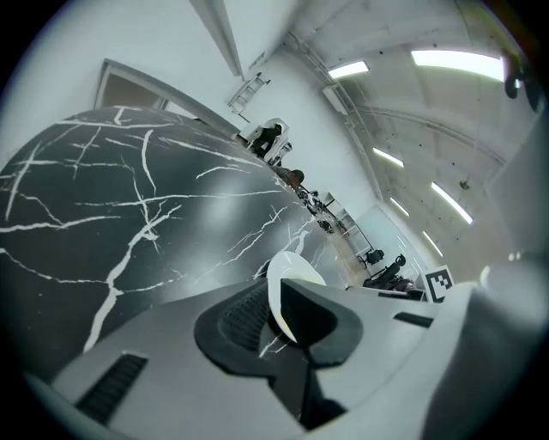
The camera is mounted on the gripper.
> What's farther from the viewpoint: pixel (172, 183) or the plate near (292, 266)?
the plate near (292, 266)
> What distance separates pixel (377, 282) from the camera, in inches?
about 66 inches
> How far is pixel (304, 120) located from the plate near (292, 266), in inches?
about 181 inches
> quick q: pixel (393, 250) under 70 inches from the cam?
no
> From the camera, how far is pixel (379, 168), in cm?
about 416 centimeters
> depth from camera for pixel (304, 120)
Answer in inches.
about 136 inches
